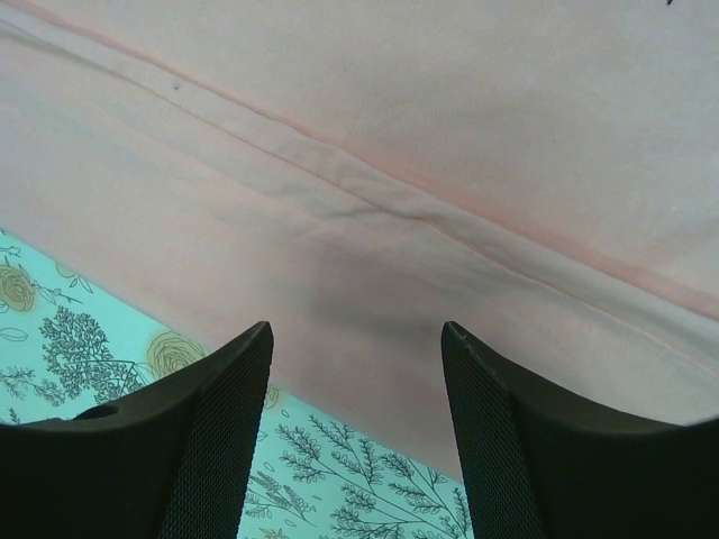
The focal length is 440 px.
[request] Is the pink cloth at pixel (371, 180) less than 4.6 inches away from where the picture was taken? Reply YES or NO.
[reply] NO.
[request] I need to know: is the point at (263, 82) over 15 inches from the camera? Reply YES or NO.
[reply] NO.
[request] Estimate the distance that separates the pink cloth at pixel (371, 180) and the point at (151, 244). (Unit: inches)
[reply] 4.3
[request] Is it the case that the point at (494, 175) is closer to the camera than the point at (151, 244)? Reply YES or NO.
[reply] YES.
